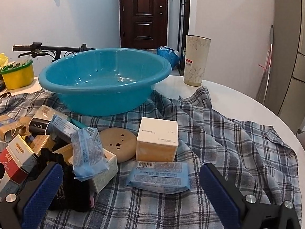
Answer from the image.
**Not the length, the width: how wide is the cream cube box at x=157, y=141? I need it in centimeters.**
6.0 cm

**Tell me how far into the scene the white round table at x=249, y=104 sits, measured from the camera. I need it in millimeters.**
426 mm

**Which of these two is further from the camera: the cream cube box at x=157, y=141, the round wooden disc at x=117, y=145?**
the round wooden disc

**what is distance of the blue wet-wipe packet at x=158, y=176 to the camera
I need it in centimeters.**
20.7 cm

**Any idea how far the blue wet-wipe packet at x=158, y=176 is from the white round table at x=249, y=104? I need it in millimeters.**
433 mm

